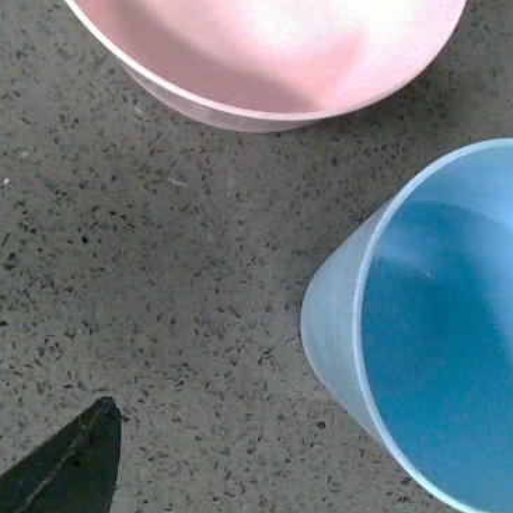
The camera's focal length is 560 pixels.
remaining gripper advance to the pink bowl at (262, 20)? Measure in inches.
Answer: 5.1 inches.
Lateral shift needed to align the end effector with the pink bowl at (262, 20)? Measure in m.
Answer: 0.022 metres left.
